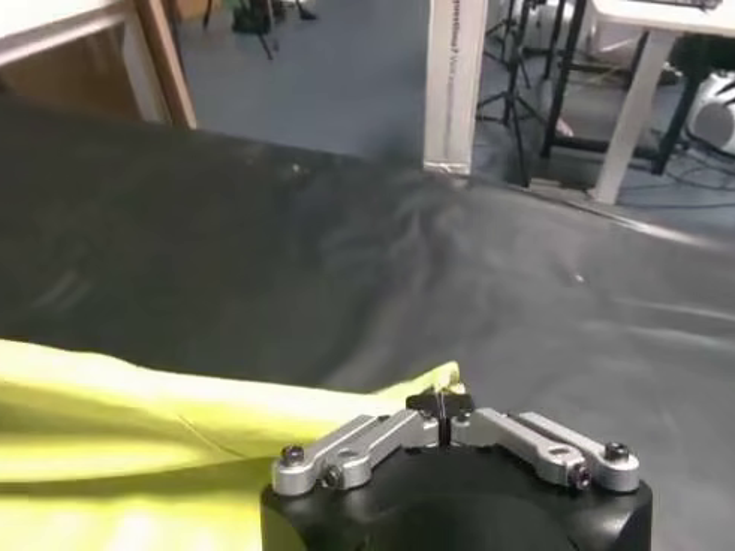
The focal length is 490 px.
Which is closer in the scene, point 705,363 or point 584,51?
point 705,363

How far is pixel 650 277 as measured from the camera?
0.401 metres

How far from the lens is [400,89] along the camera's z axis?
9.080 ft

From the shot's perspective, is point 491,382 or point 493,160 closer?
point 491,382

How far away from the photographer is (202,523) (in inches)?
9.78

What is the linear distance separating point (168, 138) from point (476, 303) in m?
0.371

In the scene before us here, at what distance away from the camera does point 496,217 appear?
1.489ft

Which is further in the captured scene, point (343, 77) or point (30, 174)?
point (343, 77)

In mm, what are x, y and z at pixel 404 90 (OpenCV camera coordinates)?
(215, -1030, 2755)

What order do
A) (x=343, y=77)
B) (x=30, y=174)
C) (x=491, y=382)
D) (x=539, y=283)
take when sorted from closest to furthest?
(x=491, y=382)
(x=539, y=283)
(x=30, y=174)
(x=343, y=77)

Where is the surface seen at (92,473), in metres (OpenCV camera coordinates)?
(-0.130, 0.094, 0.245)

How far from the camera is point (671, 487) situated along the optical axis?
10.50 inches

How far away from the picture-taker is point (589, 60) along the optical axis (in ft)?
9.836

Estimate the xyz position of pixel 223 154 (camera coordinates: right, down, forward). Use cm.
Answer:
(-14.4, -12.2, 51.6)

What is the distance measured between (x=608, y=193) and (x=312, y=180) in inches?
46.98

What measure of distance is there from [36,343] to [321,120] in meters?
2.261

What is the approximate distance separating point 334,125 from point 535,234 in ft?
6.939

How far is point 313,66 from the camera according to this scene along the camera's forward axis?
294.0 cm

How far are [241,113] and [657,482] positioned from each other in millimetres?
2496

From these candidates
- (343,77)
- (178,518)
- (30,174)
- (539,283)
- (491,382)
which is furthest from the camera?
(343,77)

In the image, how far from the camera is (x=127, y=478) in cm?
25.9

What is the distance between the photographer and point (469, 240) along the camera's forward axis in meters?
0.428

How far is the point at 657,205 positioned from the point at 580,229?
181.4cm
